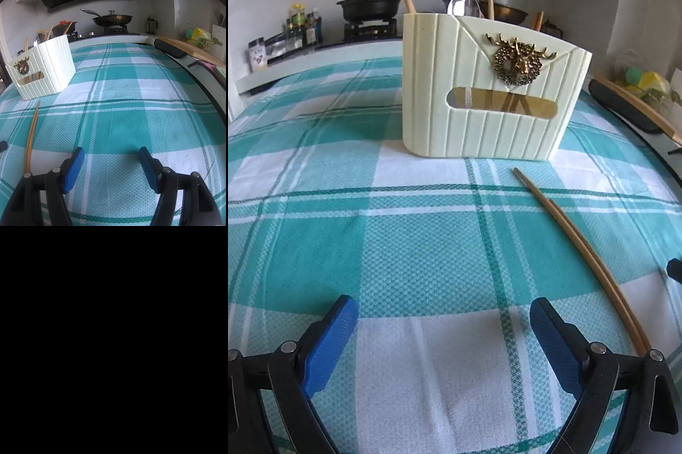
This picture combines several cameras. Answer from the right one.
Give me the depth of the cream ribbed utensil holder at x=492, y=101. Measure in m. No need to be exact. Around 0.16 metres.
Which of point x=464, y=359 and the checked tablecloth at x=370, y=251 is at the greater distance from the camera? Farther: the checked tablecloth at x=370, y=251
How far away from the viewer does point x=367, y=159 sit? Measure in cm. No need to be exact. 19 centimetres, roughly.
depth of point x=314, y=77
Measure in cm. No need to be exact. Maybe 38 centimetres.
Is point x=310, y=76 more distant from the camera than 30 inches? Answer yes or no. No.
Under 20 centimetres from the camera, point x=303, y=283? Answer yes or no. Yes.
